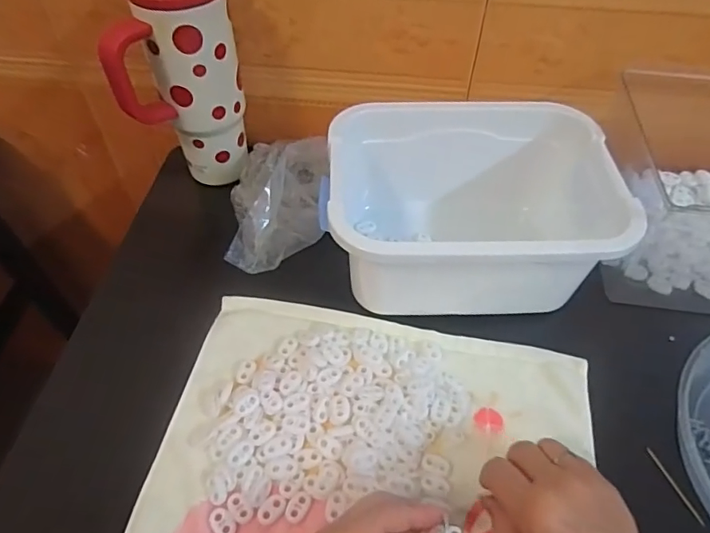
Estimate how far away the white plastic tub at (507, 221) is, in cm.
47.7
